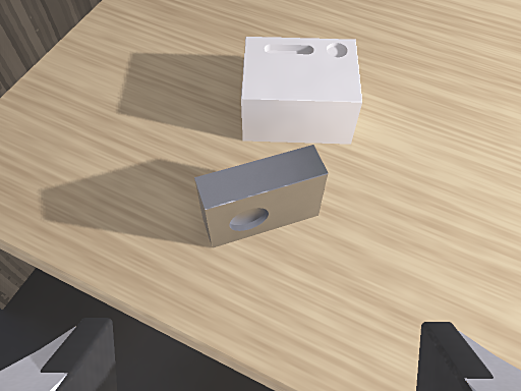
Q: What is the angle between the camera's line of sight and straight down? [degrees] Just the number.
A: 31
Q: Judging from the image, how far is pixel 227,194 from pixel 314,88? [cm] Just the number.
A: 12.3
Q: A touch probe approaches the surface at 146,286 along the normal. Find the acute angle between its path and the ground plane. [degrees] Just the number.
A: 90
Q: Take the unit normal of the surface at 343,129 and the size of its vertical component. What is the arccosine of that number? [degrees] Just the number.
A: 90
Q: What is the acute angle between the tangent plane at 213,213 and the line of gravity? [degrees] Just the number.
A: 1
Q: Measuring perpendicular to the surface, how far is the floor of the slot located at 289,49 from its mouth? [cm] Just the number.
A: 0.7
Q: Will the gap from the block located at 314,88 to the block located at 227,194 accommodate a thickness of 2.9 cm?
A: Yes.
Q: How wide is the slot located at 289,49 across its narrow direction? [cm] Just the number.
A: 1.1
